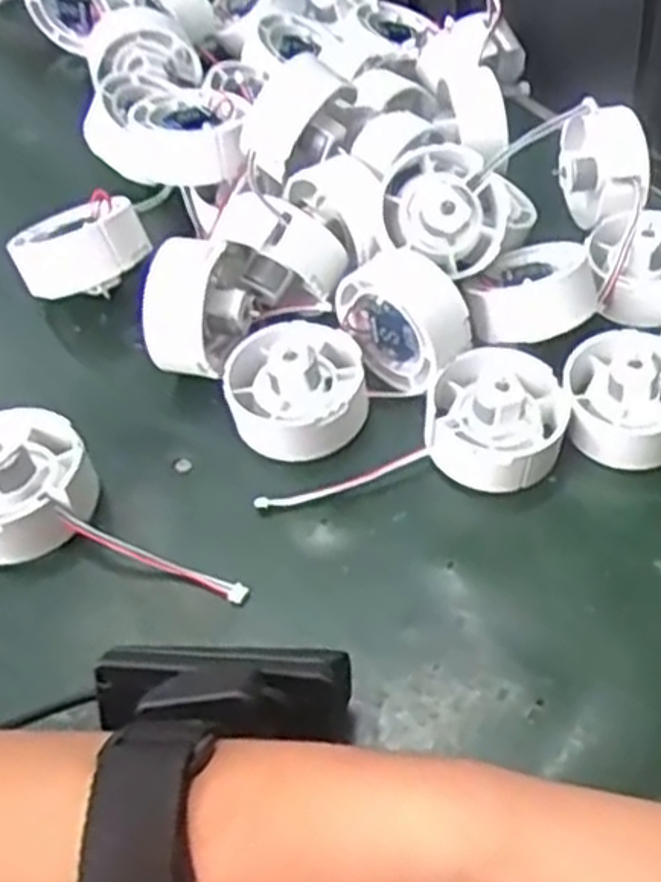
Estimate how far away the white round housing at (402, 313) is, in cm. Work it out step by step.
Opposite edges: (361, 264), (427, 388)
True span ≈ 5.7 cm
Span in the image = √((427 - 361)² + (388 - 264)²) = 140 px
Focal length ≈ 960 px
Depth = focal length · true span / span in the image = 960 · 5.7 / 140 = 39.1 cm
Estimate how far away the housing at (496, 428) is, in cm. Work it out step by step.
Opposite edges: (496, 346), (496, 493)
True span ≈ 5.7 cm
Span in the image = 493 - 346 = 147 px
Depth = focal length · true span / span in the image = 960 · 5.7 / 147 = 37.2 cm
